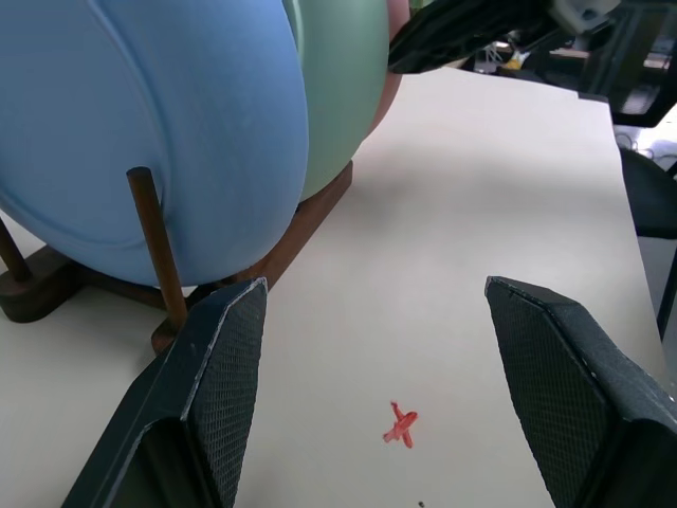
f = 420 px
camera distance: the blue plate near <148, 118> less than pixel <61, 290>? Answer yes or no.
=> Yes.
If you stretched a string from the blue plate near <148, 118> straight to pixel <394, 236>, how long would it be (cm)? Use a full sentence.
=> The distance separating the blue plate near <148, 118> and pixel <394, 236> is roughly 18.9 centimetres.
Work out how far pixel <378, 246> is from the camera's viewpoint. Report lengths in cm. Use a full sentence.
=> Pixel <378, 246> is at a depth of 27.5 centimetres.
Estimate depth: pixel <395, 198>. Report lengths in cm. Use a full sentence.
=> Relative to the camera, pixel <395, 198> sits at a depth of 32.4 centimetres.
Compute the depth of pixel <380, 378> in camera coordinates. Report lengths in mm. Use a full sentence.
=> From the viewpoint of this photo, pixel <380, 378> is 192 millimetres away.
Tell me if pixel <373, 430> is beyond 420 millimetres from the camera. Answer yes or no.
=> No.
